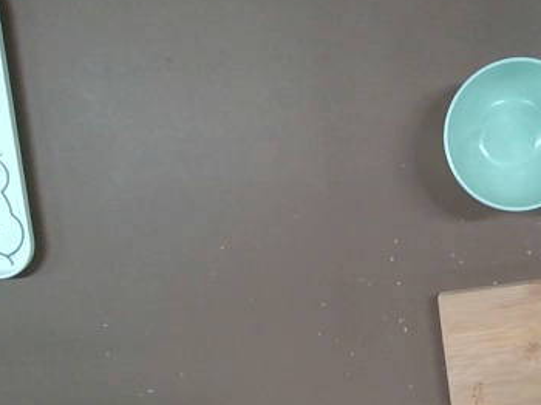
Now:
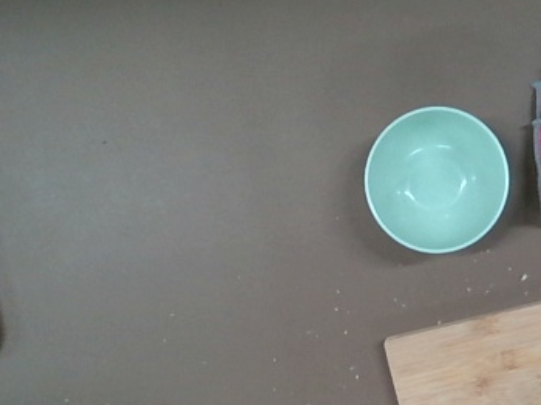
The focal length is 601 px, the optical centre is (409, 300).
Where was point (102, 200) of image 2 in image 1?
[161, 121]
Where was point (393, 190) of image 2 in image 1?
[467, 142]
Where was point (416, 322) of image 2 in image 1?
[472, 280]
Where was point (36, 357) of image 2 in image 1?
[77, 278]
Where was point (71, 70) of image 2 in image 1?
out of view
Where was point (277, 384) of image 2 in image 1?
[323, 329]
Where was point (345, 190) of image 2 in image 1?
[415, 137]
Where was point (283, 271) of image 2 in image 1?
[342, 214]
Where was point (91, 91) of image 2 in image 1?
[161, 4]
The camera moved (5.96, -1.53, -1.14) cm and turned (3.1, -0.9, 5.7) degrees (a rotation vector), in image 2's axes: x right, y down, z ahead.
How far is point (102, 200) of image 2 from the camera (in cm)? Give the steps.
In image 1: (161, 121)
Lens distortion: small
Corrected for the turn = (161, 121) rotated by (-3.1, 0.9, -5.7) degrees = (161, 181)
Parallax in x = 161 - 102 = 59 px
Pixels from centre = 161 - 409 = -248 px
Depth = (focal length · move right - pixels from centre · move ahead) / parallax = (601 · 5.96 - (-248) · (-1.14)) / 59 = (3581.96 - 282.72) / 59 = 3299.24 / 59 = 55.9 cm
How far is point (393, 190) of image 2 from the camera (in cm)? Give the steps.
In image 1: (467, 142)
Lens distortion: small
Corrected for the turn = (467, 142) rotated by (-3.1, 0.9, -5.7) degrees = (462, 171)
Parallax in x = 462 - 393 = 69 px
Pixels from centre = 462 - 409 = 53 px
Depth = (focal length · move right - pixels from centre · move ahead) / parallax = (601 · 5.96 - 53 · (-1.14)) / 69 = (3581.96 - (-60.42)) / 69 = 3642.38 / 69 = 52.8 cm
